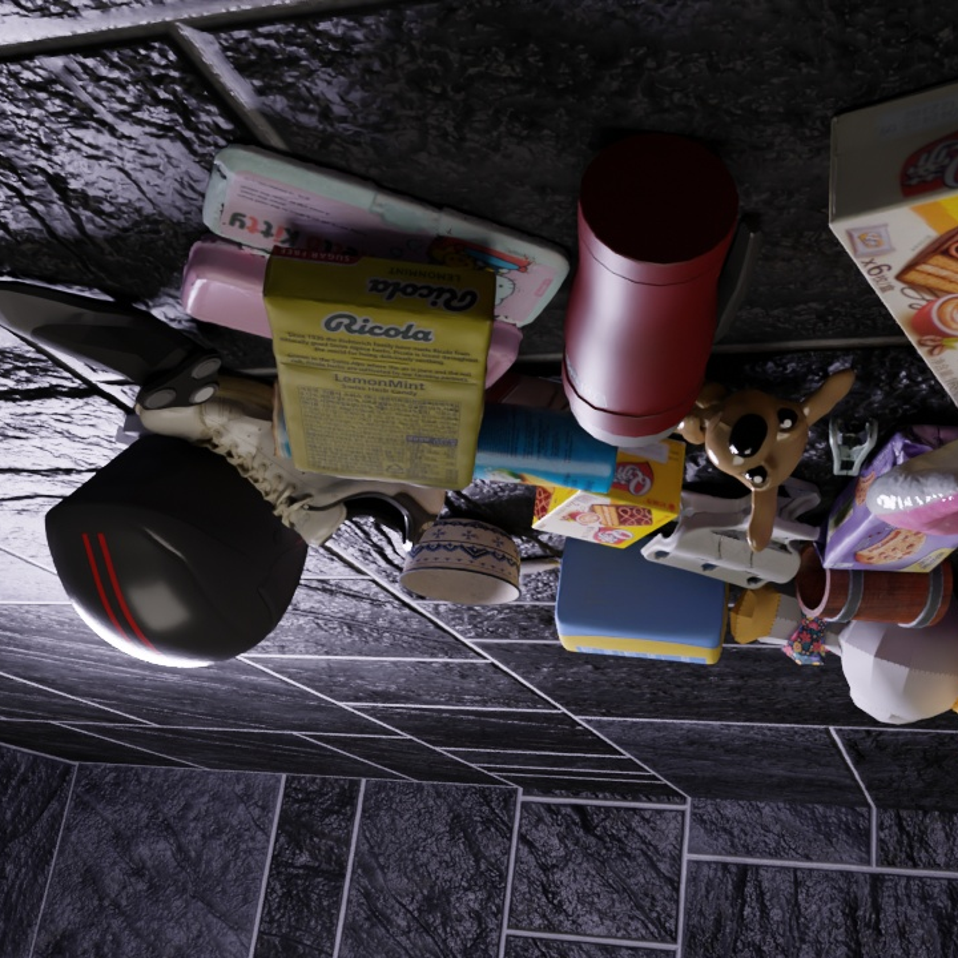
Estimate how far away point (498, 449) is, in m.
0.79
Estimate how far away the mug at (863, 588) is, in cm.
106.1
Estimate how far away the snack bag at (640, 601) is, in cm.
119.4
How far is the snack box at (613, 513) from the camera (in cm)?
94.5
